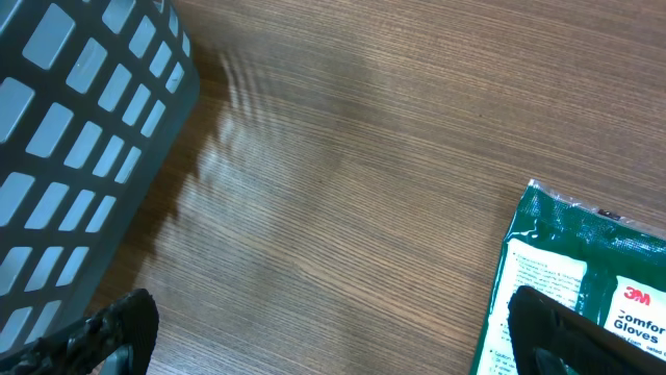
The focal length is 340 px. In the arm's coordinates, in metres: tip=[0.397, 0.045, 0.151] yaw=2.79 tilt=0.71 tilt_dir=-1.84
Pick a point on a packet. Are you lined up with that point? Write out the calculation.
Packet: pixel (581, 253)
Where the gripper would land if it went straight down: (347, 287)
Offset right in the picture ≈ 0.164 m
Offset up in the picture ≈ 0.025 m
Picture right, in the arm's axes = (cos(yaw), sin(yaw)) = (cos(2.79), sin(2.79)) = (-0.939, 0.344)
Picture up, in the arm's axes = (-sin(yaw), cos(yaw)) = (-0.344, -0.939)
Move = offset right * picture right + offset up * picture up = 0.164 * (-0.939, 0.344) + 0.025 * (-0.344, -0.939) = (-0.163, 0.033) m
Target = tip + move = (0.397, 0.045) + (-0.163, 0.033) = (0.234, 0.078) m
Length of the move = sqrt((-0.163)^2 + 0.033^2) = 0.166 m
Lined up (within 0.02 m)? 0.166 >= 0.02, so no
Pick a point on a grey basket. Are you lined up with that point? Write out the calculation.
Grey basket: pixel (100, 77)
Where the gripper would land if it went straight down: (347, 287)
Offset right in the picture ≈ -0.131 m
Offset up in the picture ≈ 0.111 m
Picture right, in the arm's axes = (cos(yaw), sin(yaw)) = (cos(2.79), sin(2.79)) = (-0.939, 0.344)
Picture up, in the arm's axes = (-sin(yaw), cos(yaw)) = (-0.344, -0.939)
Move = offset right * picture right + offset up * picture up = -0.131 * (-0.939, 0.344) + 0.111 * (-0.344, -0.939) = (0.085, -0.149) m
Target = tip + move = (0.397, 0.045) + (0.085, -0.149) = (0.482, -0.104) m
Length of the move = sqrt(0.085^2 + (-0.149)^2) = 0.172 m
Lined up (within 0.02 m)? 0.172 >= 0.02, so no
